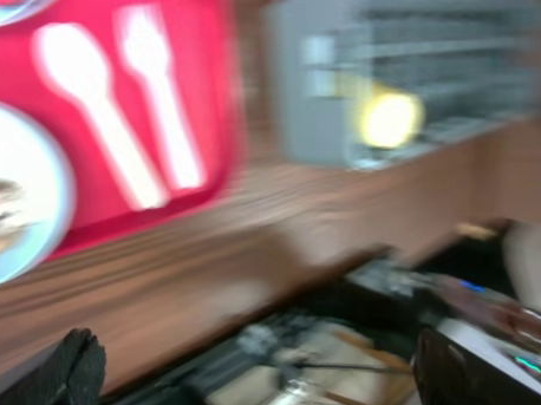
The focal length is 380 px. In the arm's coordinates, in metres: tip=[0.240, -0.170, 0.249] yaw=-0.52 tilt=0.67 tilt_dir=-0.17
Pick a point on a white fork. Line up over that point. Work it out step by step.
White fork: pixel (144, 45)
Spot straight below the gripper: (66, 197)
Gap right in the picture ≈ 0.075 m
Gap up in the picture ≈ 0.114 m
Picture right, in the arm's axes = (cos(yaw), sin(yaw)) = (cos(-0.52), sin(-0.52)) = (0.868, -0.497)
Picture up, in the arm's axes = (-sin(yaw), cos(yaw)) = (0.497, 0.868)
Move = gap right * picture right + gap up * picture up = 0.075 * (0.868, -0.497) + 0.114 * (0.497, 0.868) = (0.122, 0.062) m
Target = tip + move = (0.240, -0.170) + (0.122, 0.062) = (0.362, -0.108) m
Distance to move = sqrt(0.122^2 + 0.062^2) = 0.137 m
Lined up to begin with (within 0.02 m)? 0.137 >= 0.02, so no
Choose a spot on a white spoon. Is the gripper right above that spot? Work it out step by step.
White spoon: pixel (71, 59)
Spot straight below the gripper: (66, 197)
Gap right in the picture ≈ 0.017 m
Gap up in the picture ≈ 0.097 m
Picture right, in the arm's axes = (cos(yaw), sin(yaw)) = (cos(-0.52), sin(-0.52)) = (0.868, -0.497)
Picture up, in the arm's axes = (-sin(yaw), cos(yaw)) = (0.497, 0.868)
Move = gap right * picture right + gap up * picture up = 0.017 * (0.868, -0.497) + 0.097 * (0.497, 0.868) = (0.063, 0.076) m
Target = tip + move = (0.240, -0.170) + (0.063, 0.076) = (0.303, -0.094) m
Distance to move = sqrt(0.063^2 + 0.076^2) = 0.099 m
Lined up (within 0.02 m)? 0.099 >= 0.02, so no
